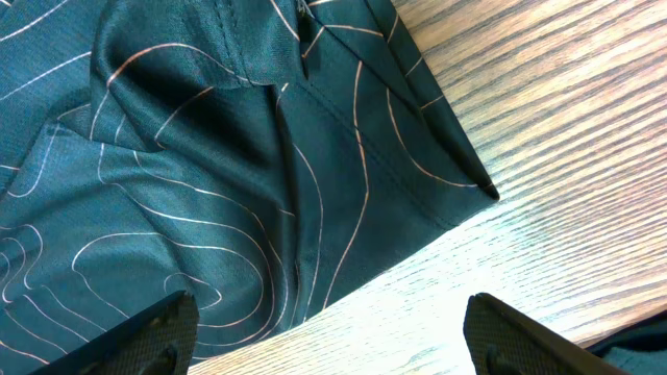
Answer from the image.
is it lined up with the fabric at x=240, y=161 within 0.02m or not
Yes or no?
No.

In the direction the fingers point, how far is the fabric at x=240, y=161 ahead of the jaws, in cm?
3.6cm.

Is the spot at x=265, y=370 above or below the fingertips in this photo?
Below.

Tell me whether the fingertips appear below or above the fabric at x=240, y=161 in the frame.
Below.

